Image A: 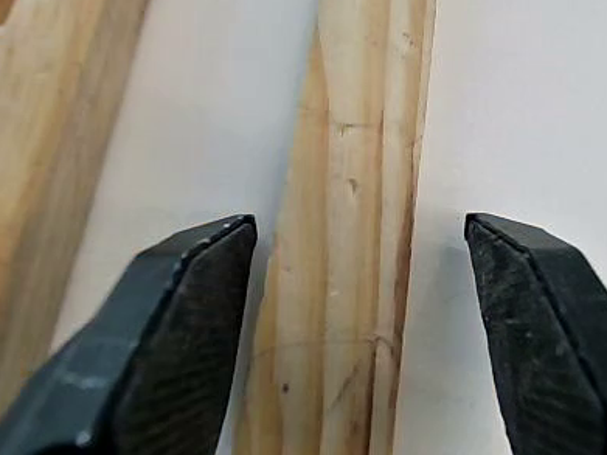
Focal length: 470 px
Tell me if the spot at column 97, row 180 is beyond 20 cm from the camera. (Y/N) N
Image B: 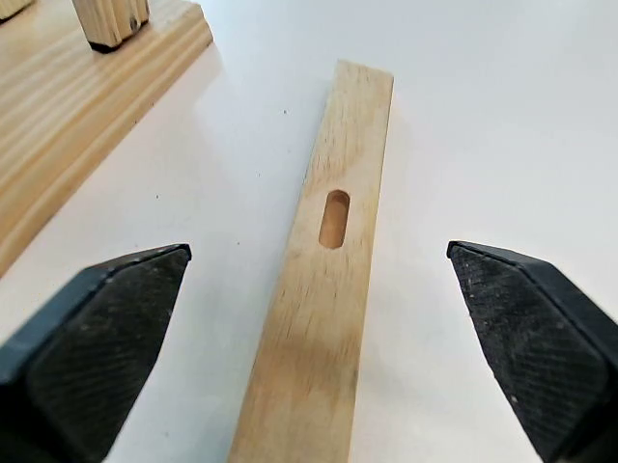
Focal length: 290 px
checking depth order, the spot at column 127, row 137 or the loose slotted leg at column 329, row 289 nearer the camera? loose slotted leg at column 329, row 289
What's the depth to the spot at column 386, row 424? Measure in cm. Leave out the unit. 11.2
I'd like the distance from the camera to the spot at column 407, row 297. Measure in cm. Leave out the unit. 13.2
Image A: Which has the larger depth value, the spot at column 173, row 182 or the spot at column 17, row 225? spot at column 173, row 182
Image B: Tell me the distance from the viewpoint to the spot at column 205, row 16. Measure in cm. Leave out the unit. 24.3
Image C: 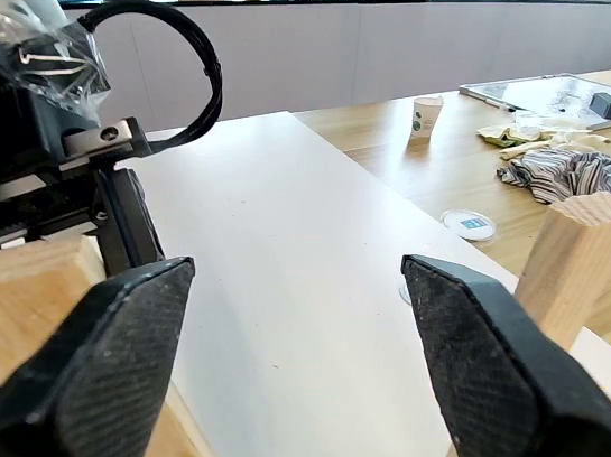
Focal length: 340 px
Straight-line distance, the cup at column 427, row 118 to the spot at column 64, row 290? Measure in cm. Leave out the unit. 82.6
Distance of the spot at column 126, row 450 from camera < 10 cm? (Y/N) Y
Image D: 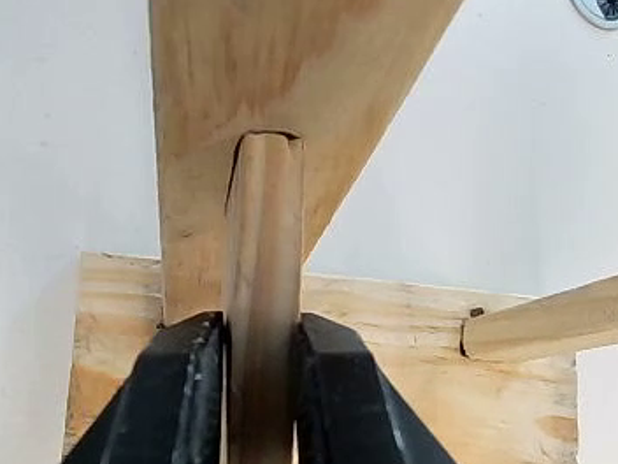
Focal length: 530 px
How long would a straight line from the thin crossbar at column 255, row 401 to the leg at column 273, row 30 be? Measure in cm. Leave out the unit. 5.8
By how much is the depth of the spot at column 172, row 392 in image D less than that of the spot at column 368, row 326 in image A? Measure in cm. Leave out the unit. 2.3
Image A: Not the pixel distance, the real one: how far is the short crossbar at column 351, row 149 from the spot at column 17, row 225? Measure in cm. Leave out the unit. 6.3
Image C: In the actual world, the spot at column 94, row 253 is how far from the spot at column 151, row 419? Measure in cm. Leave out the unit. 4.8
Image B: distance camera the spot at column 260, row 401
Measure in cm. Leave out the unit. 9.4
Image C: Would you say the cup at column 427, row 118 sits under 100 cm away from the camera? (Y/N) Y
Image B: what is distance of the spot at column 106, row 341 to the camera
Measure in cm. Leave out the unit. 6.3
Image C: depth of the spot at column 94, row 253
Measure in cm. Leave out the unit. 9.2
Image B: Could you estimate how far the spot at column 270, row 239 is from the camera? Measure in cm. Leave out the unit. 14.6
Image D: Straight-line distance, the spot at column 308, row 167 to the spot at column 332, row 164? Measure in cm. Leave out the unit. 0.5
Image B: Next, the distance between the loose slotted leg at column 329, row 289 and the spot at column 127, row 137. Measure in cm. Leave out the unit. 16.1
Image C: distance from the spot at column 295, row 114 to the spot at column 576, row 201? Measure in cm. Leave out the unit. 91.1
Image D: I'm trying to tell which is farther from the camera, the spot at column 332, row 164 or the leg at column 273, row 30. spot at column 332, row 164
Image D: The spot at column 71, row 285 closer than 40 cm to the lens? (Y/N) Y
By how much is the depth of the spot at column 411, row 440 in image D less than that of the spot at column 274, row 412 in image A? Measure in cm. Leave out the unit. 2.6
